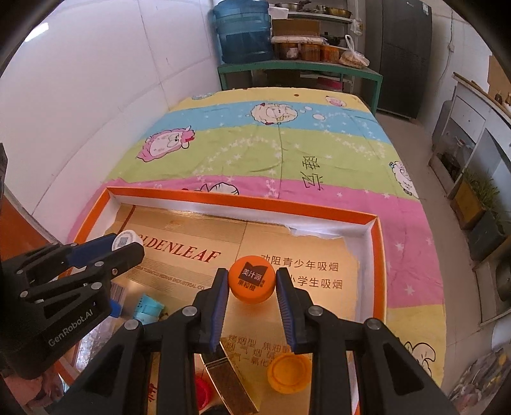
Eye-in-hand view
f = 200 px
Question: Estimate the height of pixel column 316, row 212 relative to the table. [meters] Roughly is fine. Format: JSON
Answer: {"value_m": 0.03}

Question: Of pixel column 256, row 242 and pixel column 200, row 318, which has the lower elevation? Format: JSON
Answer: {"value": "pixel column 256, row 242"}

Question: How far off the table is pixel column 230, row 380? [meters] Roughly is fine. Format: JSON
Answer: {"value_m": 0.02}

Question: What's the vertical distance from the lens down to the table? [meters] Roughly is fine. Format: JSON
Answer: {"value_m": 0.15}

